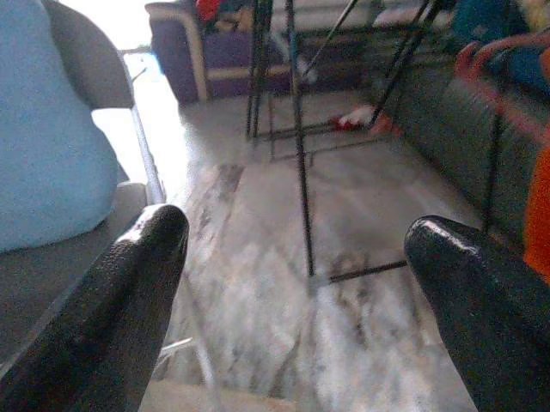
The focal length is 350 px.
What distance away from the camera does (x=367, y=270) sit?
0.982 metres

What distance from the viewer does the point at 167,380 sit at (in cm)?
80.2

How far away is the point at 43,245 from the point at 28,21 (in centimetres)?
34.2

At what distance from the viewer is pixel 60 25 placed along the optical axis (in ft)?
1.808

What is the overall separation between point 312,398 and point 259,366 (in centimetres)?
13.7

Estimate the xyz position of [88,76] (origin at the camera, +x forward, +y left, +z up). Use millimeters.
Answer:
(569, 310, 210)

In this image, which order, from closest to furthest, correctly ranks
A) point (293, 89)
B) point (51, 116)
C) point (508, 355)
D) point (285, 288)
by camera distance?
point (508, 355) < point (51, 116) < point (293, 89) < point (285, 288)

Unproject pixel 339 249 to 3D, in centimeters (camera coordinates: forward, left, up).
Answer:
(109.5, -19.0, -13.7)

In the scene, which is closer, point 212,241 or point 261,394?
point 261,394

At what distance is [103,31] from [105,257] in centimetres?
63.7

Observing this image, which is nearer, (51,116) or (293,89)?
(51,116)

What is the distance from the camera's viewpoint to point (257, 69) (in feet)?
3.837

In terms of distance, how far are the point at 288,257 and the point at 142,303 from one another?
3.314 feet

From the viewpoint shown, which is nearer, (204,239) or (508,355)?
(508,355)

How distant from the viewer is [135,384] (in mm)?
69

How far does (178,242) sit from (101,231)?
0.602 meters

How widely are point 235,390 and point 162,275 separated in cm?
81.6

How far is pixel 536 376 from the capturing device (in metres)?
0.059

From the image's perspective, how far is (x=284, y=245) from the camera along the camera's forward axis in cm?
110.4

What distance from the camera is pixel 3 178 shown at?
521 millimetres

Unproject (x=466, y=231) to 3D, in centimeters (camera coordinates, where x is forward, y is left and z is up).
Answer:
(8.5, -4.5, -0.6)

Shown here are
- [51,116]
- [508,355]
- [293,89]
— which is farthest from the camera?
[293,89]

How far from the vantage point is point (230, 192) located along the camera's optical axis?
1.294 meters
